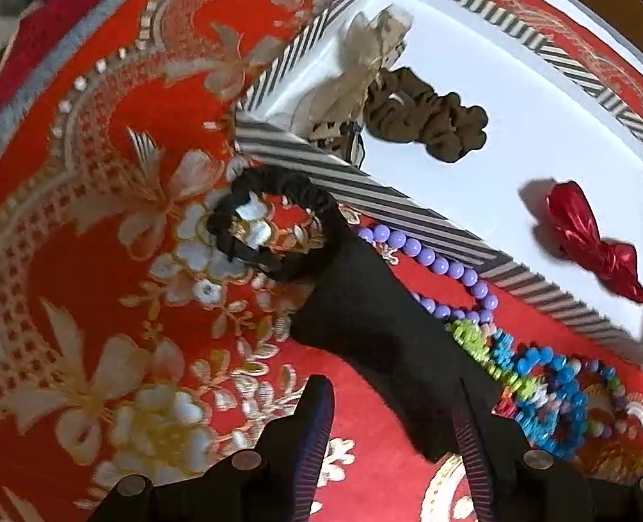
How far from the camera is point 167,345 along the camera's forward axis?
171mm

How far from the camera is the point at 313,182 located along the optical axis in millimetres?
200

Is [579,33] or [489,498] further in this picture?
[579,33]

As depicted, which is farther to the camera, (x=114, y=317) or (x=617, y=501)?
(x=114, y=317)

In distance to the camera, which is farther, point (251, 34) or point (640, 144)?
point (640, 144)

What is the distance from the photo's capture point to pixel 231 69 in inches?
8.91

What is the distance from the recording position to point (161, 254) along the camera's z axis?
0.184 metres

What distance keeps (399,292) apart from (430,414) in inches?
2.23

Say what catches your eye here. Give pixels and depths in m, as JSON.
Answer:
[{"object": "beige bow", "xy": [359, 67], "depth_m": 0.211}, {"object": "red bow", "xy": [593, 243], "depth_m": 0.209}, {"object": "brown scrunchie", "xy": [427, 118], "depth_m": 0.219}, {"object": "black scrunchie", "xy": [273, 220], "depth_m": 0.200}]

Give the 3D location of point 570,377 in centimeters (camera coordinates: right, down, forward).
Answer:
(14.2, 6.8, 18.7)

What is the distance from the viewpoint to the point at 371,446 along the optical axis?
173 millimetres

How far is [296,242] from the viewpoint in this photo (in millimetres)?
199

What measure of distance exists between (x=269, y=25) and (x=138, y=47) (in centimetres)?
9.3

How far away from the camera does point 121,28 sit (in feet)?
0.732

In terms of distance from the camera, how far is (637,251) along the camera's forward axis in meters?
0.249

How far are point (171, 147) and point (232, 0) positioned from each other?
0.467 feet

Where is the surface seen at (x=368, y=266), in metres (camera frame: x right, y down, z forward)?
(0.019, 0.002, 0.160)
